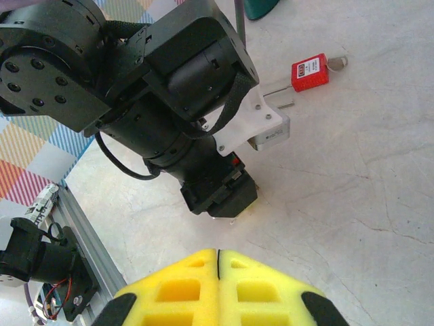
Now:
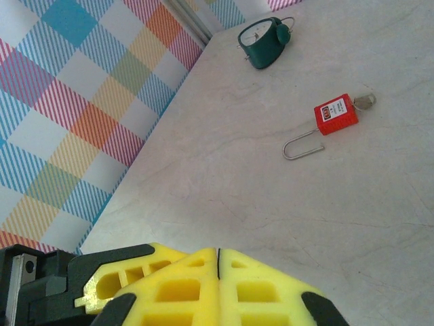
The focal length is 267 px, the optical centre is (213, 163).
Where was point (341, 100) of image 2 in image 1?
[317, 59]
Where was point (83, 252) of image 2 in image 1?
[68, 184]
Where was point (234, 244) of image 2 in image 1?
hidden
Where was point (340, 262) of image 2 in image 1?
[286, 201]
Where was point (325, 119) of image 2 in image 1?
[299, 76]
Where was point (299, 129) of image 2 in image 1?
[276, 84]
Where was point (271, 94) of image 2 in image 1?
[258, 47]
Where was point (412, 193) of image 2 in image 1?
[356, 149]
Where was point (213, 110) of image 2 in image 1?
hidden
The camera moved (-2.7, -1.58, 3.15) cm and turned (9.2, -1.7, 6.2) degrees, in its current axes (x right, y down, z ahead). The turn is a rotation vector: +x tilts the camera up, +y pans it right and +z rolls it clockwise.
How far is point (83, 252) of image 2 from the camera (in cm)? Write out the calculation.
Same point in image 1: (68, 184)
Lens distortion: small
Without the rotation = (68, 184) rotated by (-9.2, 1.7, -6.2) degrees = (79, 243)
Shift in y = 243 - 252 = -9 px, too small to triangulate
Estimated depth ≈ 62.1 cm
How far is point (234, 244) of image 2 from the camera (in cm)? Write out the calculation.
Same point in image 1: hidden, so can't triangulate
Estimated depth ≈ 35.8 cm
